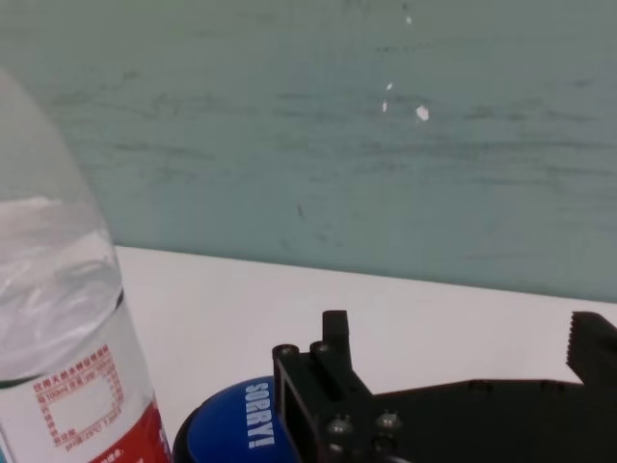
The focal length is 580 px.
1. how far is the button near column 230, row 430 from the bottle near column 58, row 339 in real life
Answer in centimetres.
It's about 11.3 centimetres.
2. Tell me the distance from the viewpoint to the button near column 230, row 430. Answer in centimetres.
Maybe 24.6 centimetres.
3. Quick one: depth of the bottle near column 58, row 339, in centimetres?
I'd estimate 15.1 centimetres.
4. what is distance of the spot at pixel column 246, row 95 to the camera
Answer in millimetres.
I'd say 444 millimetres.
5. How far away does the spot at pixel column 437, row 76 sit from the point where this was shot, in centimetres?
Approximately 37.0 centimetres.
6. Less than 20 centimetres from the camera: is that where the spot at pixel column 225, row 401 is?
Nope.
